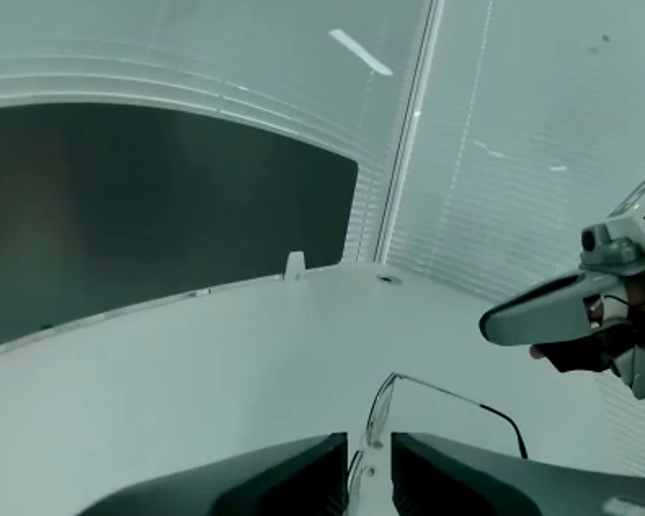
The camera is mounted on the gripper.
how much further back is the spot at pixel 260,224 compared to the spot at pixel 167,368 Roughly 19.4 centimetres.
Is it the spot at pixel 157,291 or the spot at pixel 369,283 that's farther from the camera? The spot at pixel 369,283.
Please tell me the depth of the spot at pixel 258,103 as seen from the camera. Roughly 38.1 centimetres.
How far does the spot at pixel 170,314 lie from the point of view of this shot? Roughly 31.2 centimetres.
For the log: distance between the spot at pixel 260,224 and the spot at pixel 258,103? Roughly 19.3 centimetres.
